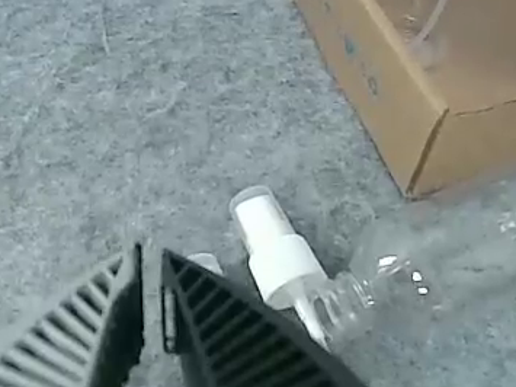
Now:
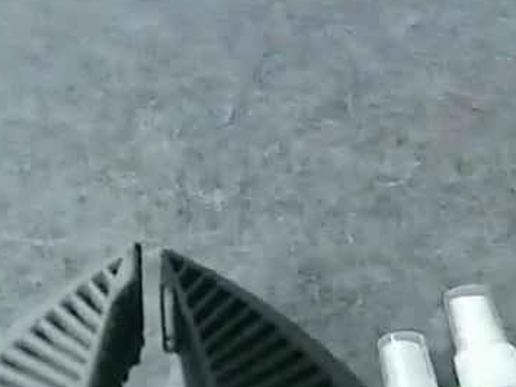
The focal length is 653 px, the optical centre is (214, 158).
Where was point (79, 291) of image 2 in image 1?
on the gripper
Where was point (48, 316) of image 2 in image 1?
on the gripper
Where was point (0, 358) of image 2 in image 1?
on the gripper
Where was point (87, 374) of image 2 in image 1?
on the gripper
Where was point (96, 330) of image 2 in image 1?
on the gripper
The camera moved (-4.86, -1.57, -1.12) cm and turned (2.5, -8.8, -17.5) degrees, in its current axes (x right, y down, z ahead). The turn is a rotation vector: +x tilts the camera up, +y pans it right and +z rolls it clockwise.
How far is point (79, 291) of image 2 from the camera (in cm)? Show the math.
In image 1: it moves with the camera, so can't triangulate
Depth by eye ≈ 11.3 cm
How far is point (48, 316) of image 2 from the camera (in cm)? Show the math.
In image 1: it moves with the camera, so can't triangulate
Depth by eye ≈ 10.5 cm
